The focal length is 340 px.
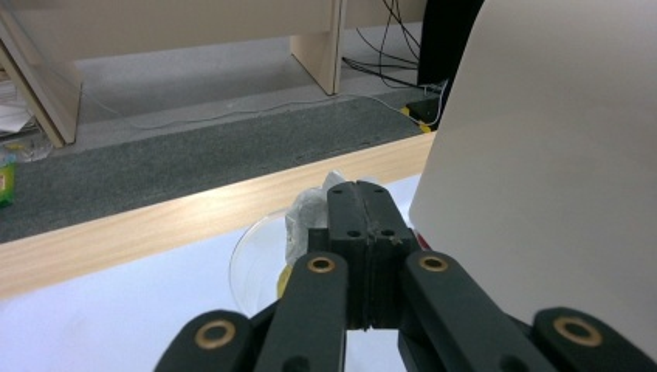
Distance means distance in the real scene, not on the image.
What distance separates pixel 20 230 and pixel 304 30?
1240 mm

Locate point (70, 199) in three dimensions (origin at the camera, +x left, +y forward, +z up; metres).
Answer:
(0.868, 1.126, -0.047)

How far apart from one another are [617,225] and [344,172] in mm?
253

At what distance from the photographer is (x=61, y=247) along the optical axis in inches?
10.98

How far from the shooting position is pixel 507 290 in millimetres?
191

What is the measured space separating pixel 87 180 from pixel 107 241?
44.45 inches

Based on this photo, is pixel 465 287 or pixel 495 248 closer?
pixel 465 287

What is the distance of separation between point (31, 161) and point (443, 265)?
162.7 centimetres

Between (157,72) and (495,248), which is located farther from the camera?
(157,72)

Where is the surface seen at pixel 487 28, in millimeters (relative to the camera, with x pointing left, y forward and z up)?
(-76, 158, 74)

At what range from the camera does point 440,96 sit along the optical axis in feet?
4.997

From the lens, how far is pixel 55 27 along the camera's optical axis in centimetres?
109.2

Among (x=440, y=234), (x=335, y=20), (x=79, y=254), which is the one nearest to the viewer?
(x=440, y=234)

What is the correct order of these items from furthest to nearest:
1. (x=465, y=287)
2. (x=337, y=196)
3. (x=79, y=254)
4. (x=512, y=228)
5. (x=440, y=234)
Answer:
(x=79, y=254) → (x=440, y=234) → (x=512, y=228) → (x=337, y=196) → (x=465, y=287)

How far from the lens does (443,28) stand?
52.57 inches

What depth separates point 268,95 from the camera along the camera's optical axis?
168.4 cm

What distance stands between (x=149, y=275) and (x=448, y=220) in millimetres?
215

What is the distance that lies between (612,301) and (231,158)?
128.8 cm

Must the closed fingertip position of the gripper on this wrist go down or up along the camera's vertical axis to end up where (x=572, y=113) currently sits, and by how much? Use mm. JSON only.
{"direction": "up", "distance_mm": 35}

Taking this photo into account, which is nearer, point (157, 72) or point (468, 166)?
point (468, 166)

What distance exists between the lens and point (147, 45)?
1230 mm

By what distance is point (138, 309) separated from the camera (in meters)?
0.225

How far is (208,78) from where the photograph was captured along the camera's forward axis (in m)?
1.767

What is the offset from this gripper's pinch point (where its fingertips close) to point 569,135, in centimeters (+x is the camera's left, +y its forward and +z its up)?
(-9.0, 2.5, 2.7)

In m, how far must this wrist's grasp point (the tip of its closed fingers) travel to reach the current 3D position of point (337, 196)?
0.008

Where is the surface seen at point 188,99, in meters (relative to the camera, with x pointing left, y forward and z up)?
(0.667, 1.608, 0.411)

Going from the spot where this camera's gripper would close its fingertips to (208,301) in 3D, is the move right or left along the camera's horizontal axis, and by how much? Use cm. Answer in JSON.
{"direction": "left", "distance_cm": 9.3}
